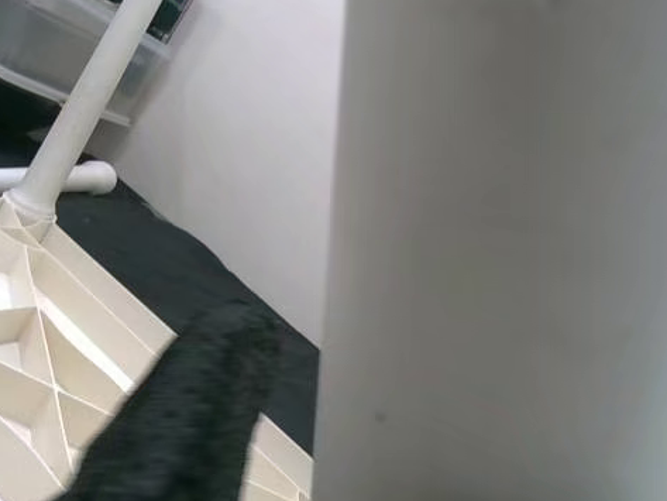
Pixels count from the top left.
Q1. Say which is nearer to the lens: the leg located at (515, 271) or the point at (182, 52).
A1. leg located at (515, 271)

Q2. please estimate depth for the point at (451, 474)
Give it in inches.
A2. 2

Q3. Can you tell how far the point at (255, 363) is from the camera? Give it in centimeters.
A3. 8

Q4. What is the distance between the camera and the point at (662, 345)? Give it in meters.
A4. 0.05

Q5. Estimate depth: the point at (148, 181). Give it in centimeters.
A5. 93

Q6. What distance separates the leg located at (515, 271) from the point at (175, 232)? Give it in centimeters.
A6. 87

